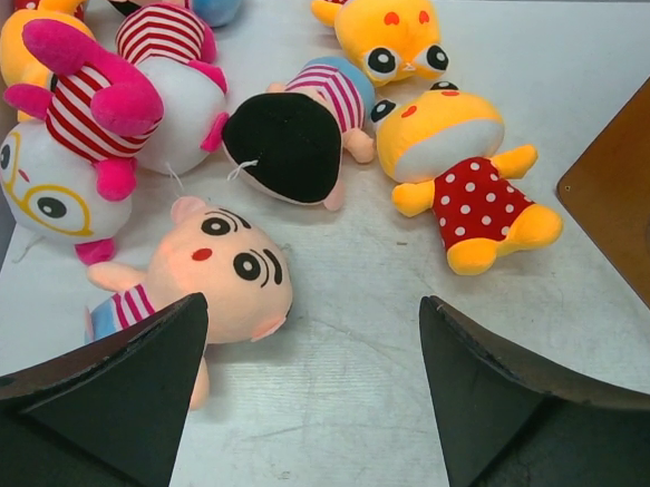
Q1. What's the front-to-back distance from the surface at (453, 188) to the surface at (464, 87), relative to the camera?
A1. Depth difference is 125 mm.

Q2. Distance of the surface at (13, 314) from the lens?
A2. It's about 405 mm away.

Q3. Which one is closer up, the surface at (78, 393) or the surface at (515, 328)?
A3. The surface at (78, 393), I think.

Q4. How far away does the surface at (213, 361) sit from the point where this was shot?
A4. Estimated at 385 mm.

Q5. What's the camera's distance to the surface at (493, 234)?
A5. The surface at (493, 234) sits about 376 mm away.

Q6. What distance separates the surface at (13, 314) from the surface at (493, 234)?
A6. Roughly 442 mm.

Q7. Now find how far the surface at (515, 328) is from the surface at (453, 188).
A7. Around 139 mm, point to point.

